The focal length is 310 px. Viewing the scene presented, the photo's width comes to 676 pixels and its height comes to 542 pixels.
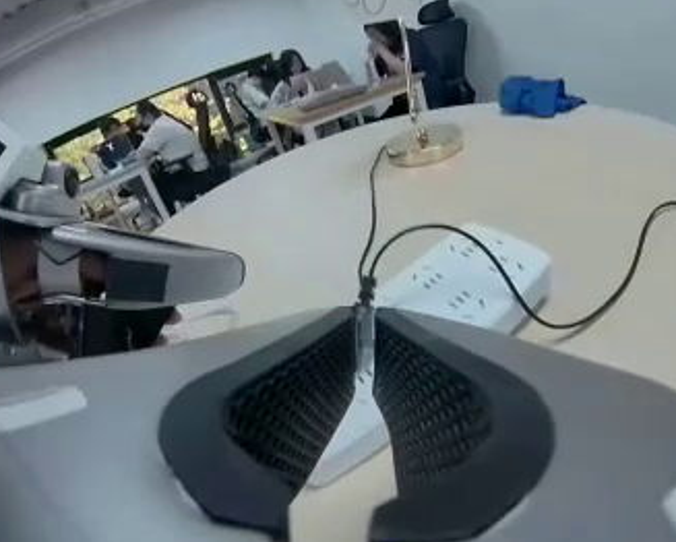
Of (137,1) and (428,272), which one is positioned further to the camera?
(137,1)

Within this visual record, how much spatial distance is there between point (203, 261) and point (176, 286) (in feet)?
0.060

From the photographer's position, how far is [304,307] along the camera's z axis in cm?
30.9

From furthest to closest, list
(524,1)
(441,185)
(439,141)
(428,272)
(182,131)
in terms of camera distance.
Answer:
(182,131), (524,1), (439,141), (441,185), (428,272)

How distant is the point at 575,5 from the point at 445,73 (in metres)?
0.856

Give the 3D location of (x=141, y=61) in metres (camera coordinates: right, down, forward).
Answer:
(-2.218, -2.050, 2.554)

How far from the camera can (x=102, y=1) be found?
186.6 centimetres

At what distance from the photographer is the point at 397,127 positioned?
26.84 inches

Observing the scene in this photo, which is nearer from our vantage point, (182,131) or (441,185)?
(441,185)

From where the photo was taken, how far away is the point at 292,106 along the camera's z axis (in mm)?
1476

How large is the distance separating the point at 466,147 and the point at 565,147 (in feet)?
0.540

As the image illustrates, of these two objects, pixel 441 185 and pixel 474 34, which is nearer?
pixel 441 185

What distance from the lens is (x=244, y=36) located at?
2701mm

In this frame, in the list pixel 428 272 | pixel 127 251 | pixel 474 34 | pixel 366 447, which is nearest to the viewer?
pixel 127 251

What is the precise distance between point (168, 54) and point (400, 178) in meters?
3.572

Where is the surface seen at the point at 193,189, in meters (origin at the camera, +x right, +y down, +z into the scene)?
(-1.097, -0.555, 2.197)

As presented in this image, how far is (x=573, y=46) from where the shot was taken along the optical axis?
3.120 ft

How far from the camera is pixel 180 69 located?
2732mm

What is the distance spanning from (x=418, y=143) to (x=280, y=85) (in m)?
2.007

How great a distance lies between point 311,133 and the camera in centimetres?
128.8

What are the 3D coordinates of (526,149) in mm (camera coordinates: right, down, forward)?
(287, -168, 394)

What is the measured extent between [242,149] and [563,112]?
358.9 cm

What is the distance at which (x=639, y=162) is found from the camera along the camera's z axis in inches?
10.60
